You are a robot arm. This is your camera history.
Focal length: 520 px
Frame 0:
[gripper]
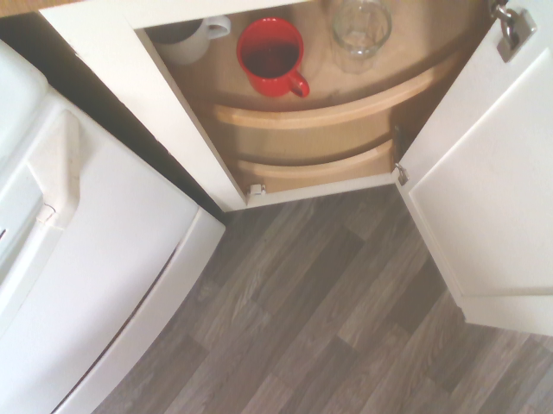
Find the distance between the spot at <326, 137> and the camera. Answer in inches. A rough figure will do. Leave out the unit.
39
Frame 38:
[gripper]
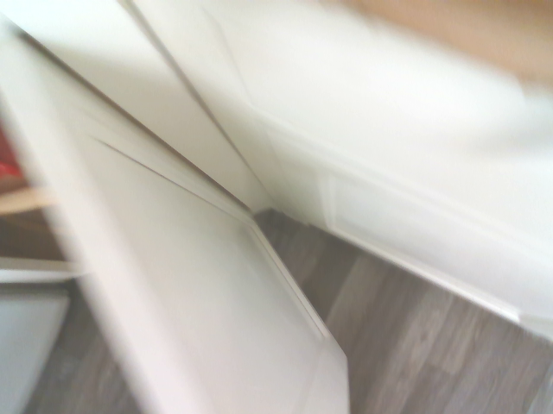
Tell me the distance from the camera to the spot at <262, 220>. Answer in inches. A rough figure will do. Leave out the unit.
40
